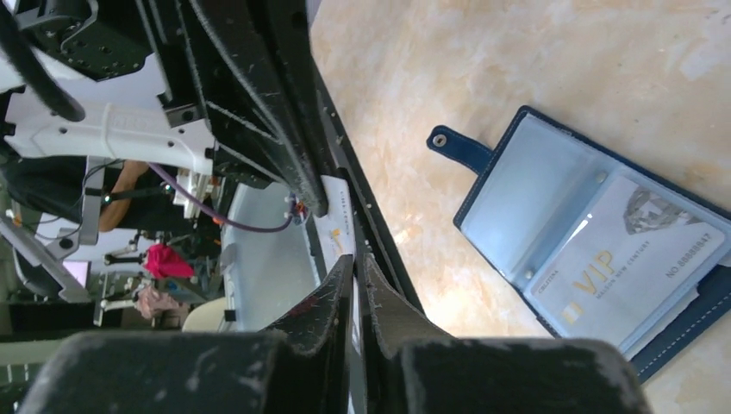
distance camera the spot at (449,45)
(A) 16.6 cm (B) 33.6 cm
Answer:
(B)
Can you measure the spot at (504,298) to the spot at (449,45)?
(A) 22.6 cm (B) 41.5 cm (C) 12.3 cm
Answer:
(A)
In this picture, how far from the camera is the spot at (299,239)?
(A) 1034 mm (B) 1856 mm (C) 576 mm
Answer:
(C)
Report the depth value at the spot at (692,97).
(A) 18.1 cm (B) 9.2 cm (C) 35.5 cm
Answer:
(A)
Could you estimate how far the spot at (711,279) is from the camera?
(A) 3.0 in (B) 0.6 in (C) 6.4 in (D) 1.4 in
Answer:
(C)
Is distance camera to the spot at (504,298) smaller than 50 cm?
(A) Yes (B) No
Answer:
(A)
